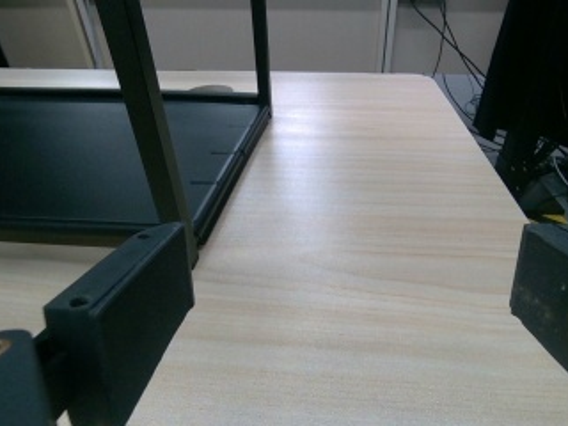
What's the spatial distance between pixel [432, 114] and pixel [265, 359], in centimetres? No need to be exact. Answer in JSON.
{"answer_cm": 31}
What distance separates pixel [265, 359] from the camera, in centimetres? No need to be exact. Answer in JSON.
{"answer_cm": 16}
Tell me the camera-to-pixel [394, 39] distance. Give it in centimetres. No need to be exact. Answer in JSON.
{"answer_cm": 139}
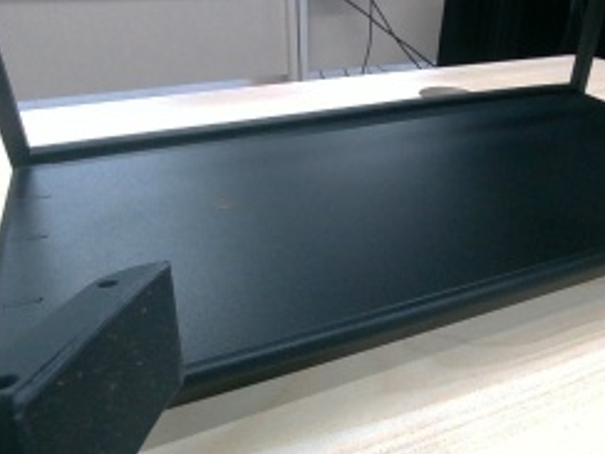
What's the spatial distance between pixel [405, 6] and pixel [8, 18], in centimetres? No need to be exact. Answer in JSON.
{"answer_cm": 102}
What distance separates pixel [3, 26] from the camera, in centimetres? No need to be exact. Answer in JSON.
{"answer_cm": 135}
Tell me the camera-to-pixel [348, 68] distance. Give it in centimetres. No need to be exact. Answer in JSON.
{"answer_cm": 164}
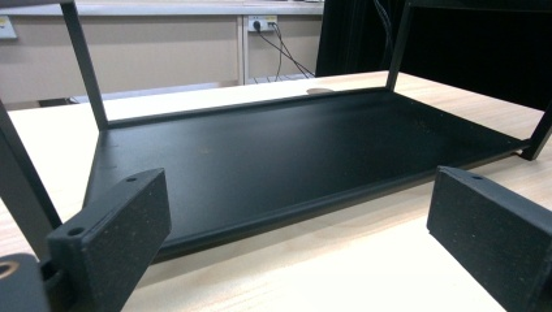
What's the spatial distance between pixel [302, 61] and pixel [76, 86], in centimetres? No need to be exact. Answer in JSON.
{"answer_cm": 117}
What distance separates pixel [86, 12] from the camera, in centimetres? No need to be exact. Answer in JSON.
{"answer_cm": 118}
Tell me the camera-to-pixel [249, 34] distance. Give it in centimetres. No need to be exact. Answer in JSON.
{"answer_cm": 149}
